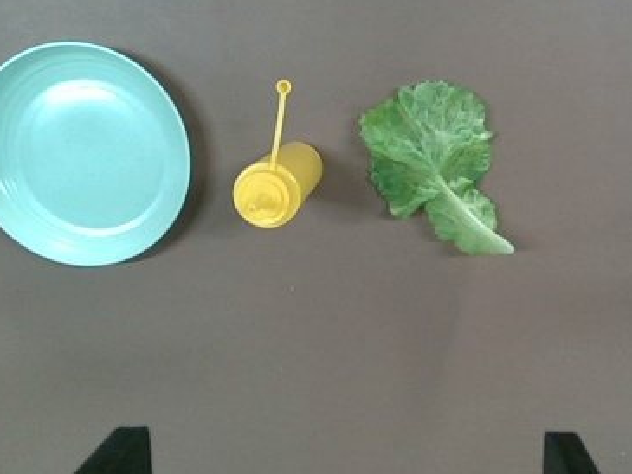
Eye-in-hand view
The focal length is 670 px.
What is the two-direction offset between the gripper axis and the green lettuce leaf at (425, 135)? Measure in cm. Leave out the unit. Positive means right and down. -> [3.9, -6.9]
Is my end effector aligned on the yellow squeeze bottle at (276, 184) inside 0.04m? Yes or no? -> No.
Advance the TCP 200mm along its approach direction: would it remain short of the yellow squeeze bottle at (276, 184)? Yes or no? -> Yes.
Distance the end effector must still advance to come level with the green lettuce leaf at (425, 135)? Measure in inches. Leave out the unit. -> 17.2
